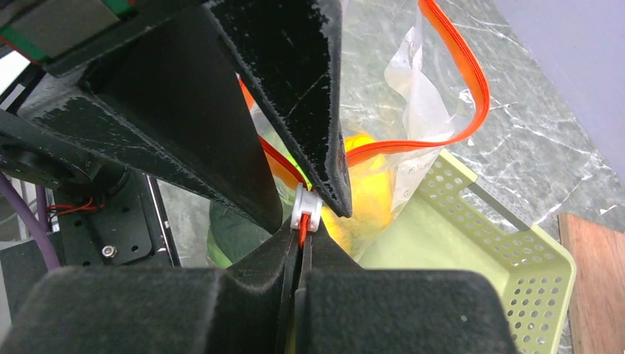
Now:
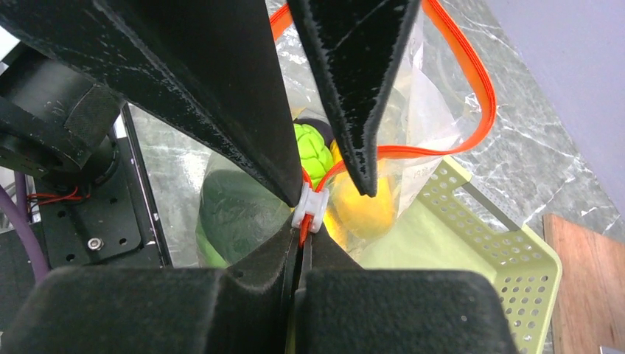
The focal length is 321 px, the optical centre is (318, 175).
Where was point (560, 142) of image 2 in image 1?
[575, 139]
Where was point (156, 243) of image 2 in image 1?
[167, 249]
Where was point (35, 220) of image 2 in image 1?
[54, 229]
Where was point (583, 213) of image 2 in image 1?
[602, 211]
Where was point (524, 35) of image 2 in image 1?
[533, 31]
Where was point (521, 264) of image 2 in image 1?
[533, 265]
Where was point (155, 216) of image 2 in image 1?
[166, 224]
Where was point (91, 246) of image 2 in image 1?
[105, 254]
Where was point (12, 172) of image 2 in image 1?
[33, 187]
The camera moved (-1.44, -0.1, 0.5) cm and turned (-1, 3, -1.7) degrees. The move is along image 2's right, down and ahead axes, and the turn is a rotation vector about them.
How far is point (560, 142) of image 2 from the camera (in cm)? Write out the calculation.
In image 1: (575, 139)
Lens distortion: small
Corrected for the turn = (575, 139) rotated by (1, -3, 1.7) degrees = (550, 142)
Parallax in x = 550 - 560 = -10 px
Pixels from centre = 550 - 318 = 232 px
Depth = (focal length * move right - pixels from centre * move ahead) / parallax = (321 * (-1.44) - 232 * 0.5) / (-10) = (-462.24 - 116) / (-10) = -578.24 / (-10) = 57.8 cm
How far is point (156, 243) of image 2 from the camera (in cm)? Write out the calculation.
In image 1: (167, 249)
Lens distortion: small
Corrected for the turn = (167, 249) rotated by (1, -3, 1.7) degrees = (144, 240)
Parallax in x = 144 - 156 = -12 px
Pixels from centre = 144 - 318 = -174 px
Depth = (focal length * move right - pixels from centre * move ahead) / parallax = (321 * (-1.44) - (-174) * 0.5) / (-12) = (-462.24 - (-87)) / (-12) = -375.24 / (-12) = 31.3 cm
